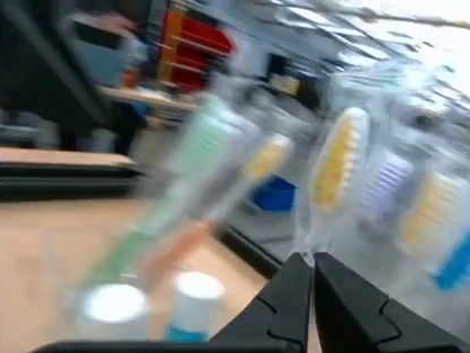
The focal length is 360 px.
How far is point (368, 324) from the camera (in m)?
0.064
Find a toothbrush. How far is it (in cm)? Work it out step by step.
Pixel: (265, 162)
Edges: (148, 276), (288, 139)
Size in the image = √((288 − 148)² + (276 − 139)²) = 196 px
True size ≈ 11.6 cm
Distance = focal length × true size ÷ size in the image = 360 × 11.6 ÷ 196 = 21.3 cm
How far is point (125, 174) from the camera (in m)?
0.502
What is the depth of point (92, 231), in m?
0.374
